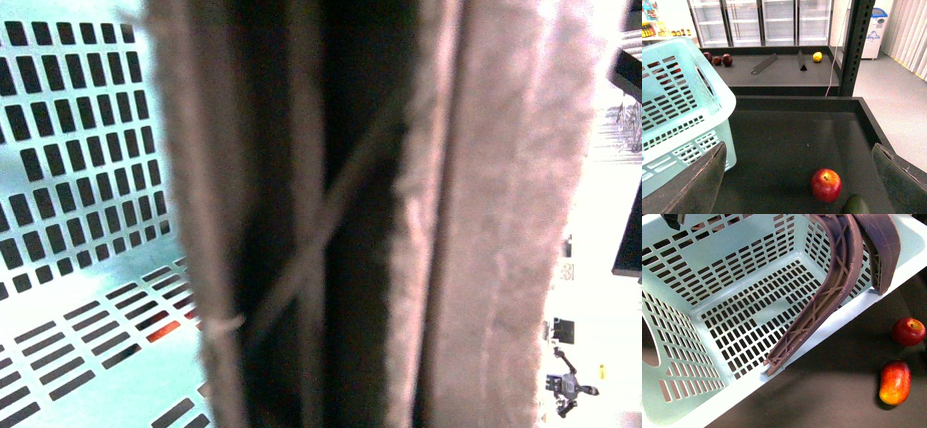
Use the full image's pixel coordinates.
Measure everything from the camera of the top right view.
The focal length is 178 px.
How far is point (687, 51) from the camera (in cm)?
38.0
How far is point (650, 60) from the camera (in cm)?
36.6
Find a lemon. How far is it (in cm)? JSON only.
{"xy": [818, 56], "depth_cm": 131.2}
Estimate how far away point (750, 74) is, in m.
1.184
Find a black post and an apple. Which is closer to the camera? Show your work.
Black post: pixel (853, 49), depth ≈ 67.7 cm
Apple: pixel (825, 184), depth ≈ 44.3 cm
Depths: 44.3 < 67.7
Answer: apple
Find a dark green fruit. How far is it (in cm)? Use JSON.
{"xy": [856, 206], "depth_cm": 41.4}
